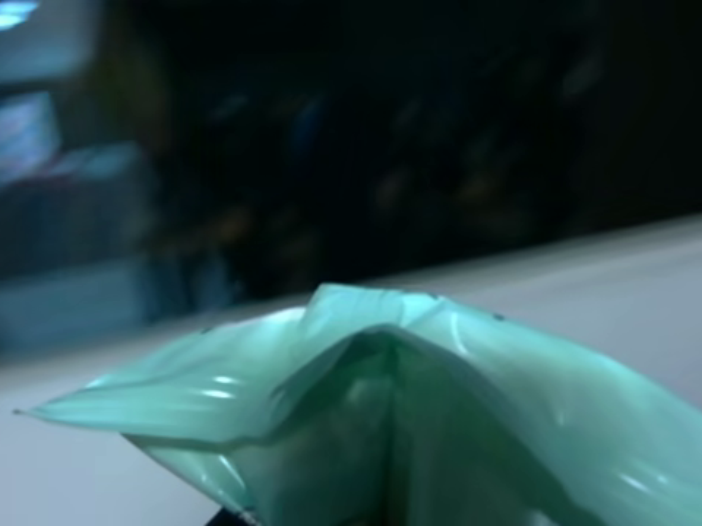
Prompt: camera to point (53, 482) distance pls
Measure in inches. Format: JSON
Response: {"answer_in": 16.3}

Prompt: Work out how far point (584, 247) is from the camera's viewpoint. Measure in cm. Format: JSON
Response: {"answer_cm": 55.3}

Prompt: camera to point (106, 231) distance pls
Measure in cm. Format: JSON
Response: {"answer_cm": 42.3}

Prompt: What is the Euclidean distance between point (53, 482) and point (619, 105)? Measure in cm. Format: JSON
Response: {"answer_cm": 69.2}

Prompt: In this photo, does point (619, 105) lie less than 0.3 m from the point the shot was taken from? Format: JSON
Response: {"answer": false}

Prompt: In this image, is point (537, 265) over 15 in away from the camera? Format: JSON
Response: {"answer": true}

